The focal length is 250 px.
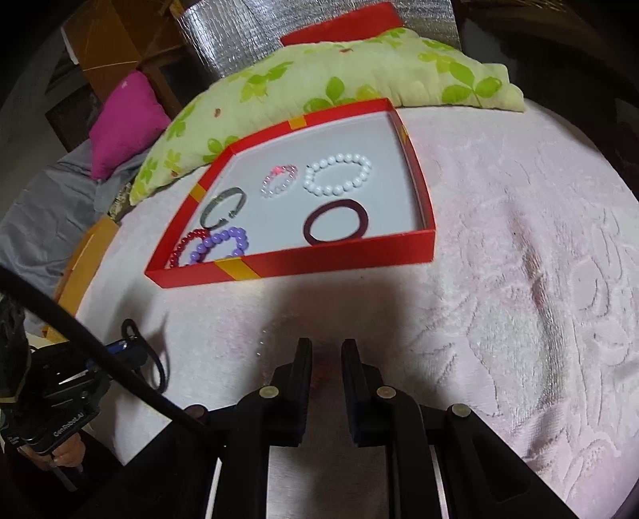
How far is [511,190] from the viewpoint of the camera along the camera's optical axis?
16.1cm

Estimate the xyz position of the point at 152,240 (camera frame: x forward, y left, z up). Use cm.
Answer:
(31.0, 26.5, 6.3)

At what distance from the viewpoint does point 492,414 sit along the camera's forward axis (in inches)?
3.49

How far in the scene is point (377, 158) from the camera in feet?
0.727

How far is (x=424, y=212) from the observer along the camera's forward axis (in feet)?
0.511

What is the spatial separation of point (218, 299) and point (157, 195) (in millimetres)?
462

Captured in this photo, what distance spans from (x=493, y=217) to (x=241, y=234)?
8.47 inches

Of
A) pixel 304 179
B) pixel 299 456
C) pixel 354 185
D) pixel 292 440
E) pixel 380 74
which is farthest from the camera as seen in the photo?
pixel 380 74

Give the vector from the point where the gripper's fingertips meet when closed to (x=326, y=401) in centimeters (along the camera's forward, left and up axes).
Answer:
(-0.7, 0.0, -2.9)

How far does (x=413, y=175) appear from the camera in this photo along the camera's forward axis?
18.6 cm

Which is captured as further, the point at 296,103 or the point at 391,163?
the point at 296,103

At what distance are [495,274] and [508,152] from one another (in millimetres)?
180

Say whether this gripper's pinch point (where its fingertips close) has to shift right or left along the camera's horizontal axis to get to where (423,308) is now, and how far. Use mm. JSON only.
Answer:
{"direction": "right", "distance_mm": 56}

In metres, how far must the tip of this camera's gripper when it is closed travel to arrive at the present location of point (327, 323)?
0.021

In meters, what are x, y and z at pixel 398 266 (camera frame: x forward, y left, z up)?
(0.153, -0.048, 0.010)

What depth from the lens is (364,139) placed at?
9.90 inches

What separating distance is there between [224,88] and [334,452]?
22.79 inches

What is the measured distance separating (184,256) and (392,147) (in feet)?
0.832

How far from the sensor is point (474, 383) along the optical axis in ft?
0.333

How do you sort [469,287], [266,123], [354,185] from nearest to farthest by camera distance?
[469,287] < [354,185] < [266,123]

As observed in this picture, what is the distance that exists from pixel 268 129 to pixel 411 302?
1.099 ft

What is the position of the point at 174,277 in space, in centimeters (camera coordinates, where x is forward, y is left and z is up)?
(20.0, 14.0, 0.3)

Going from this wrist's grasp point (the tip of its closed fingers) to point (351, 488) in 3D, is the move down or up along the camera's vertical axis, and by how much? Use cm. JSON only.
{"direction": "down", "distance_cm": 7.0}

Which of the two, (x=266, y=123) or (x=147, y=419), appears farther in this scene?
(x=266, y=123)

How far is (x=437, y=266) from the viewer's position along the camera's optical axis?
0.475ft

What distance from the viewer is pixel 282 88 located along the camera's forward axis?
0.304m

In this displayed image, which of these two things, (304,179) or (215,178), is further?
(215,178)
